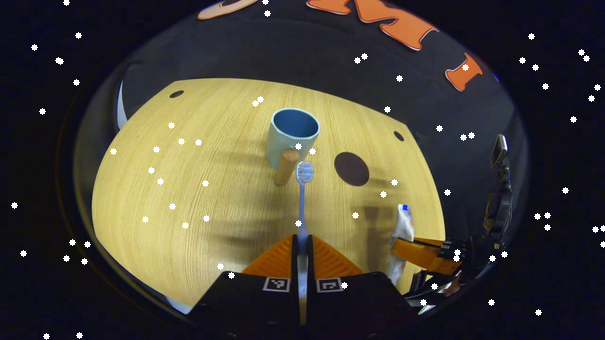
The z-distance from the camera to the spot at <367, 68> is 0.357 meters.
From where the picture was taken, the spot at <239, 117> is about 0.346 meters away.
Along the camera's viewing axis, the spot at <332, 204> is 0.294 meters out.
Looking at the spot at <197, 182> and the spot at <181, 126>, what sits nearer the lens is the spot at <197, 182>.
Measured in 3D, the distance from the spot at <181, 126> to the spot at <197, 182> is 0.200 meters.
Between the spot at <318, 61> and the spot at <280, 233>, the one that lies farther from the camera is the spot at <318, 61>.
